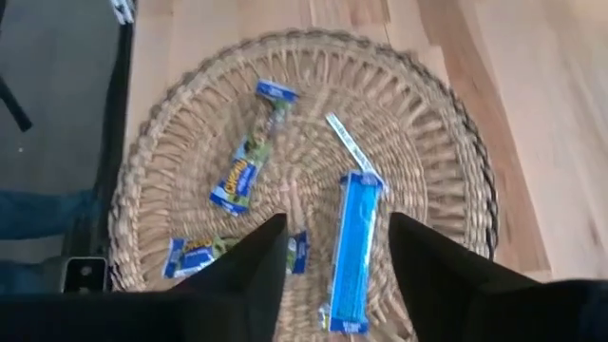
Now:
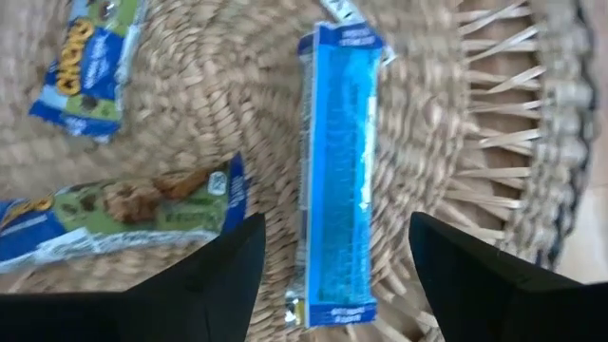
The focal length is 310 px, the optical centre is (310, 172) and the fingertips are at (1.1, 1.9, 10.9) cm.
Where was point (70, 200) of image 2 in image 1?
[220, 244]
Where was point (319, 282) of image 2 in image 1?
[338, 305]
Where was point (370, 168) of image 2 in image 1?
[370, 247]
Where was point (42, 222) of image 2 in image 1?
[205, 252]
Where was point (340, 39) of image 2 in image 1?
[361, 180]
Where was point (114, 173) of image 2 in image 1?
[235, 231]
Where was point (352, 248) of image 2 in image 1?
[356, 287]
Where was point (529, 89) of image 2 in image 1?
[460, 215]
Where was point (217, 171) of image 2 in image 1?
[291, 238]
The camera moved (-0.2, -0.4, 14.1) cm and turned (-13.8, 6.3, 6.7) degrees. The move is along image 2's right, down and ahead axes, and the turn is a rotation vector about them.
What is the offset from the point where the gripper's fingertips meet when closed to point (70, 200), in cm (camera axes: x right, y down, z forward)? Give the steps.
Same point in image 1: (220, 244)
Lens distortion: small
Corrected for the turn = (220, 244) rotated by (13.8, -6.3, -6.7) degrees = (190, 181)
Shift in x = 190 − 70 = 120 px
Pixels from centre = 190 − 310 = -120 px
Depth = (focal length × move right − pixels from centre × move ahead) / shift = (310 × (-0.2) − (-120) × 14.1) / 120 = (-62 − (-1692)) / 120 = 1630 / 120 = 13.6 cm
Right of the camera ≈ -10.7 cm
Down from the camera ≈ 1.3 cm
Offset = (right, down, depth) − fingertips = (-10.7, 1.3, 13.6) − (1.1, 1.9, 10.9) = (-11.8, -0.6, 2.7) cm
Between the fingers? no
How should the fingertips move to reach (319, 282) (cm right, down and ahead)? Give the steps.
Same point in image 1: (338, 305)
Lens distortion: small
Corrected for the turn = (338, 305) rotated by (13.8, -6.3, -6.7) degrees = (313, 221)
Shift in y = 221 − 282 = -61 px
Pixels from centre = 221 − 172 = 49 px
Depth = (focal length × move down − pixels from centre × move ahead) / shift = (310 × (-0.4) − 49 × 14.1) / (-61) = (-124 − 690.9) / (-61) = -814.9 / (-61) = 13.4 cm
Right of the camera = (x − centre x) × depth / focal length = (319 − 310) × 13.4 / 310 = 0.4 cm
Down from the camera = (y − centre y) × depth / focal length = (282 − 172) × 13.4 / 310 = 4.8 cm
Offset = (right, down, depth) − fingertips = (0.4, 4.8, 13.4) − (1.1, 1.9, 10.9) = (-0.7, 2.9, 2.5) cm
Between the fingers? no
